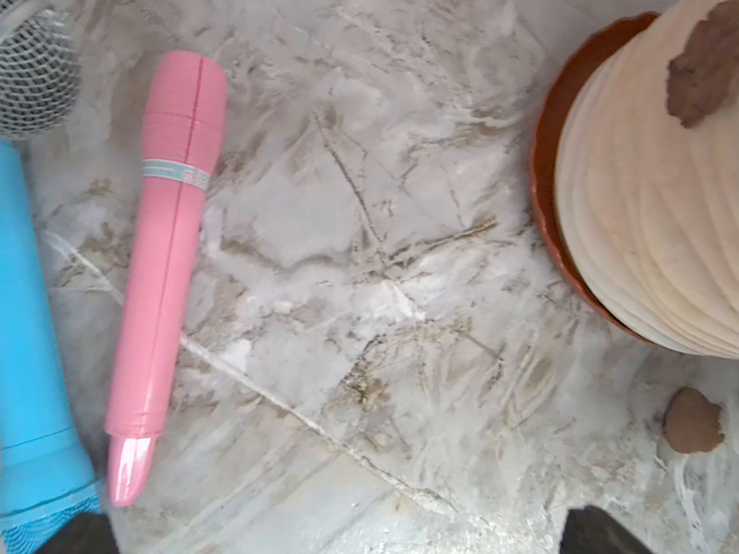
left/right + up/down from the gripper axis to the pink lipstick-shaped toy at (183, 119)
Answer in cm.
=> left by 8.6, then up by 2.5
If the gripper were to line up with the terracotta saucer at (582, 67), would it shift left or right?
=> right
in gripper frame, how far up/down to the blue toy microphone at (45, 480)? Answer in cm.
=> down by 11.9
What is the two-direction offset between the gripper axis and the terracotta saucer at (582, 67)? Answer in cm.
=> right by 16.1, then up by 4.0
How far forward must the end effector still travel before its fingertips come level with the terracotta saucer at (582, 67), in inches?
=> 11.3
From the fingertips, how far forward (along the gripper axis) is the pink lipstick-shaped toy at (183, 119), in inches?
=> 8.4
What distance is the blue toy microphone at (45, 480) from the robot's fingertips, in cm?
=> 21.9
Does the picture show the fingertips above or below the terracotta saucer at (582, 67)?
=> below
